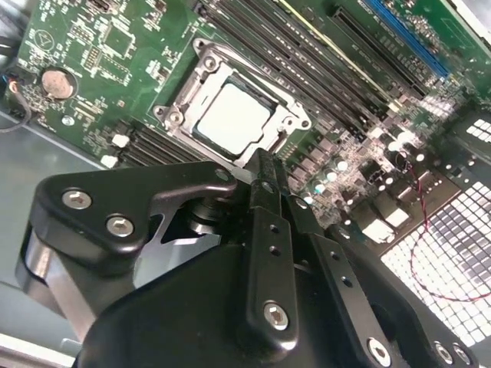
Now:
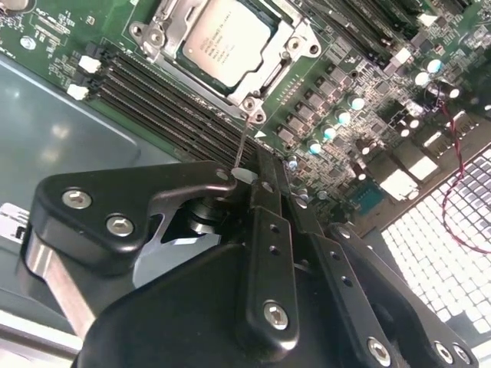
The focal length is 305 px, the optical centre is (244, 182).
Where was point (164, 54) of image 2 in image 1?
[182, 130]
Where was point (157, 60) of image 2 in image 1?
[176, 133]
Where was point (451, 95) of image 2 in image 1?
[418, 159]
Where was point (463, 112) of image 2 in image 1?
[428, 172]
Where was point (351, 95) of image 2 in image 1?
[337, 157]
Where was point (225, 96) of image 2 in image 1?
[232, 161]
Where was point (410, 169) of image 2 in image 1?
[387, 218]
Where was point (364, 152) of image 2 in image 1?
[348, 202]
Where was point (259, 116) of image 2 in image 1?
hidden
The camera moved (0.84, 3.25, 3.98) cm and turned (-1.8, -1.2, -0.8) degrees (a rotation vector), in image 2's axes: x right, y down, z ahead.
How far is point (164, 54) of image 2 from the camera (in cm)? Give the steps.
In image 1: (182, 130)
Lens distortion: small
Corrected for the turn = (182, 130) rotated by (1.8, 1.2, 0.8) degrees = (189, 119)
Parallax in y = 119 - 54 = 65 px
Pixels from centre = 119 - 182 = -63 px
Depth = (focal length * move down - pixels from centre * move ahead) / parallax = (305 * 3.25 - (-63) * 3.98) / 65 = (991.25 - (-250.74)) / 65 = 1241.99 / 65 = 19.1 cm
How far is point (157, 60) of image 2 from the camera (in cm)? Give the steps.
In image 1: (176, 133)
Lens distortion: small
Corrected for the turn = (176, 133) rotated by (1.8, 1.2, 0.8) degrees = (183, 122)
Parallax in y = 122 - 60 = 62 px
Pixels from centre = 122 - 182 = -60 px
Depth = (focal length * move down - pixels from centre * move ahead) / parallax = (305 * 3.25 - (-60) * 3.98) / 62 = (991.25 - (-238.8)) / 62 = 1230.05 / 62 = 19.8 cm
